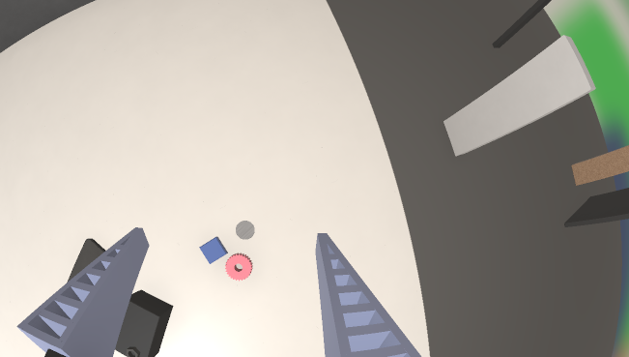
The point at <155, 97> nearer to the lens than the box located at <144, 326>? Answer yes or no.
no

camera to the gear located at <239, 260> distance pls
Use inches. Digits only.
12.5

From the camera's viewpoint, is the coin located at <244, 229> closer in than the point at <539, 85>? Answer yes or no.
yes

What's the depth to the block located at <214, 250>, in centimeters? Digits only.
32.2

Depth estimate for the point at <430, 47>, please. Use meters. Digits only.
1.649

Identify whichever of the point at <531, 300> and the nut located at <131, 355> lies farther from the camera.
point at <531, 300>

